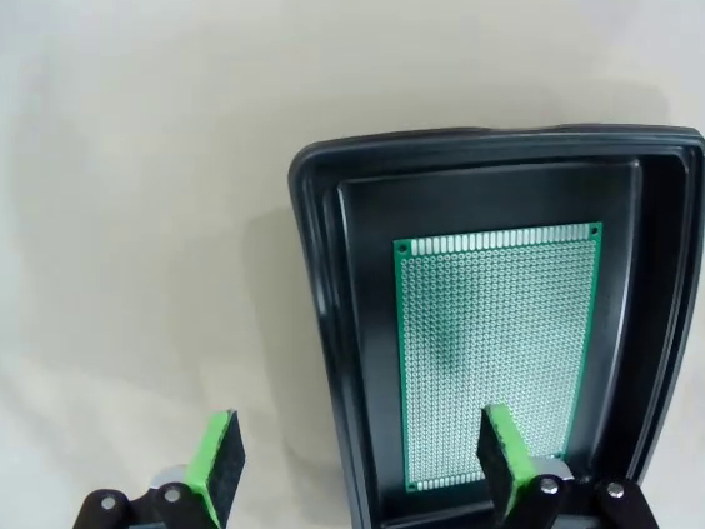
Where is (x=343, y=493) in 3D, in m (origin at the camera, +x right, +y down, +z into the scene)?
(-0.005, 0.105, 0.189)

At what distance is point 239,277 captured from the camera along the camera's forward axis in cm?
15.1

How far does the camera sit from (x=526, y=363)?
0.562 ft

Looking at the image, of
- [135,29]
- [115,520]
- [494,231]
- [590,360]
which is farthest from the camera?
[590,360]

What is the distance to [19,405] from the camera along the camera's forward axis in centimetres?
16.3

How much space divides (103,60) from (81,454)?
17.1 cm

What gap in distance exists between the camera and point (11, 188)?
13.2 centimetres

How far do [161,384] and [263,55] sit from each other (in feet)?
0.415

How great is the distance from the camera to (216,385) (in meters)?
0.164

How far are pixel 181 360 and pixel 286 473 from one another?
0.228 ft

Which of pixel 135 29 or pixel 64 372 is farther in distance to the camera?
pixel 64 372

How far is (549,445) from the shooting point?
19.0 centimetres

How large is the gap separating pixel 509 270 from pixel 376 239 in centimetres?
5.1

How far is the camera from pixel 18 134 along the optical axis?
0.126 meters

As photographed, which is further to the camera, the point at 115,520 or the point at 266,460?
the point at 266,460

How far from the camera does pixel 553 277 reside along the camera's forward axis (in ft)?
0.522

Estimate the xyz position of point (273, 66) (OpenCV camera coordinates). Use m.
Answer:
(-0.025, -0.061, 0.129)

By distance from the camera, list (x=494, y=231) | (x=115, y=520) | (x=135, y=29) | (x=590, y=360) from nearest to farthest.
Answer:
(x=115, y=520)
(x=135, y=29)
(x=494, y=231)
(x=590, y=360)

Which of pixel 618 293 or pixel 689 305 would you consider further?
pixel 618 293

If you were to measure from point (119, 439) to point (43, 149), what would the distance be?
0.125 meters

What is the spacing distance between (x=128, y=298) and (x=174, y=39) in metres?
0.091

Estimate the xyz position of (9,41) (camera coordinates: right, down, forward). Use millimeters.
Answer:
(-125, -82, 114)

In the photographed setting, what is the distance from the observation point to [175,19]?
121 mm
